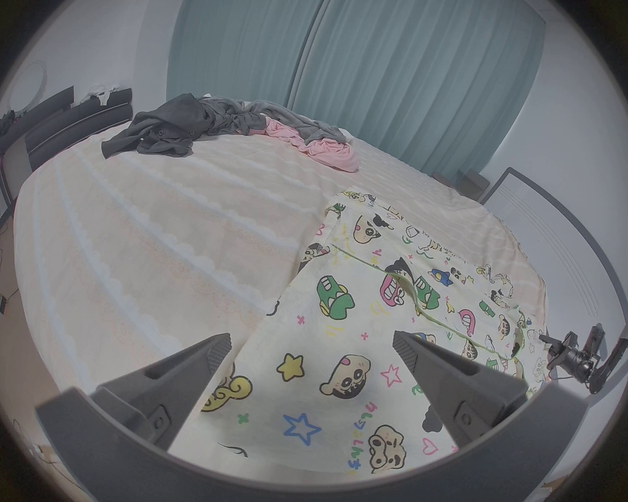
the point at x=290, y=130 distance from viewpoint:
0.47 m
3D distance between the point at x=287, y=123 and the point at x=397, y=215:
0.43 m
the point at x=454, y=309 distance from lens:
0.21 m
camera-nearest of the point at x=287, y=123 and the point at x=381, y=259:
the point at x=381, y=259
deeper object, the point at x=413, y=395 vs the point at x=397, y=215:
the point at x=397, y=215
